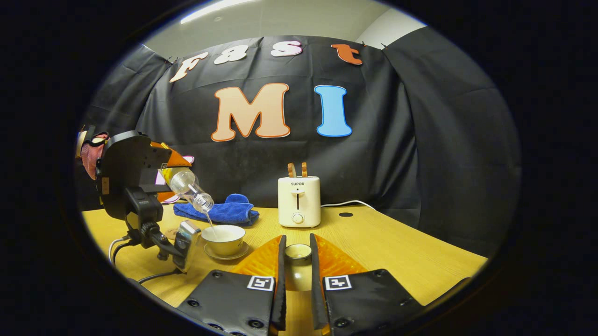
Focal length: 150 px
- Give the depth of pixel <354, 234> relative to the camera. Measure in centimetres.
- 34.0 centimetres.
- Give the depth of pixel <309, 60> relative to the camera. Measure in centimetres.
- 65.6 centimetres.
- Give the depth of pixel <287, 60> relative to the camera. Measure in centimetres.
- 65.5 centimetres.
